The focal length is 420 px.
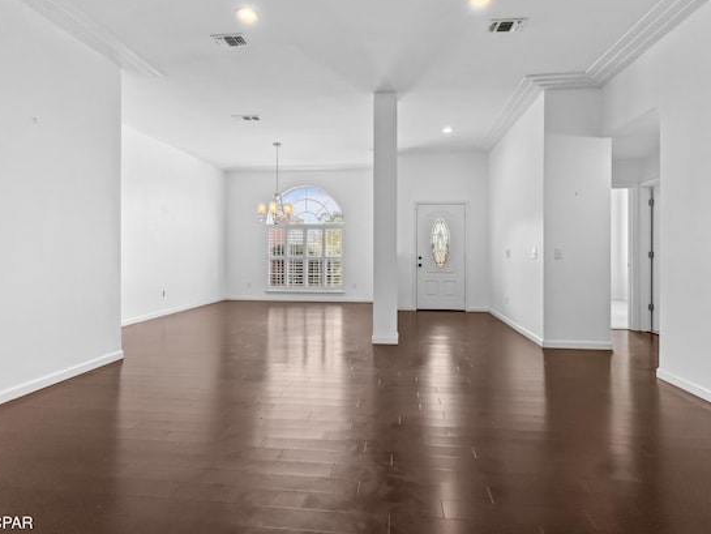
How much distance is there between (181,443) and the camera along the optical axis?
2372mm

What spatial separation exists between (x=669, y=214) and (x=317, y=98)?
13.1 ft

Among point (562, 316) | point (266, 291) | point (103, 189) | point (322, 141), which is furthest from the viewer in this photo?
point (266, 291)

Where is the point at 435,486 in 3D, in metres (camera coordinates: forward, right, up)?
(1.93, 0.36, -1.00)

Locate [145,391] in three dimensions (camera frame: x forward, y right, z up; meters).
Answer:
(3.32, -1.65, -0.97)

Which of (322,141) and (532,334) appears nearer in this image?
(532,334)

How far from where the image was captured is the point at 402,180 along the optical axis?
27.7ft

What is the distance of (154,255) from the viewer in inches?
291

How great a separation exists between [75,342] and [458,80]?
15.5ft

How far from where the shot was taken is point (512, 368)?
4.02 metres

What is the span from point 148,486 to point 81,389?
6.22ft

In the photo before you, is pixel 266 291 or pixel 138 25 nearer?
pixel 138 25

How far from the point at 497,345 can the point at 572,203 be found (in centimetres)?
186

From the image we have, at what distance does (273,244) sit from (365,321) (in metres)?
3.97

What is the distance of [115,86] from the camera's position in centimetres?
428

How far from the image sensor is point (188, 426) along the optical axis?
103 inches

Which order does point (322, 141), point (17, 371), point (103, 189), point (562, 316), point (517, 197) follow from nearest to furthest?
point (17, 371) → point (103, 189) → point (562, 316) → point (517, 197) → point (322, 141)

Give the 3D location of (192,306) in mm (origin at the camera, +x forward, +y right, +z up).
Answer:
(8594, -3303, -793)

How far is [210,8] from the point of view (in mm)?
3427

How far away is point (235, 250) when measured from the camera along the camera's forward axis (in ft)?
32.8

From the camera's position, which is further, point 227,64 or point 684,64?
point 227,64

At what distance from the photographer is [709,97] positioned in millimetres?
3164

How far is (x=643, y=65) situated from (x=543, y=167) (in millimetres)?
1310
